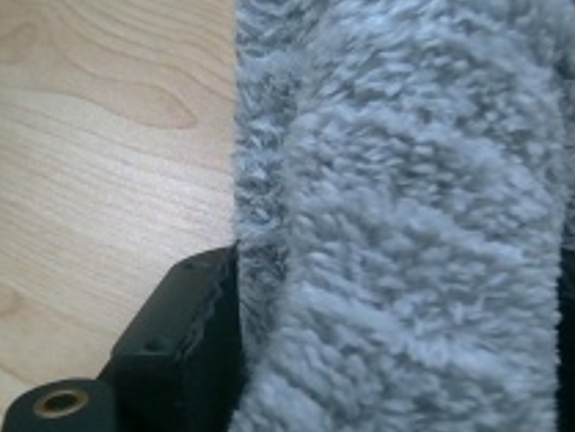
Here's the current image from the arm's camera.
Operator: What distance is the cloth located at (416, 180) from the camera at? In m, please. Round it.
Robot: 0.06 m
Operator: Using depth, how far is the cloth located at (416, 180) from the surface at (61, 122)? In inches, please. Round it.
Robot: 5 in
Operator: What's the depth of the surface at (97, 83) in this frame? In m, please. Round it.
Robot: 0.16 m
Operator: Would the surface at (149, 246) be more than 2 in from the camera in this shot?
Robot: yes
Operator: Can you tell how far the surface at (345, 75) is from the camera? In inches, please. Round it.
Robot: 3 in
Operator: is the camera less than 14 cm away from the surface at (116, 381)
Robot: yes
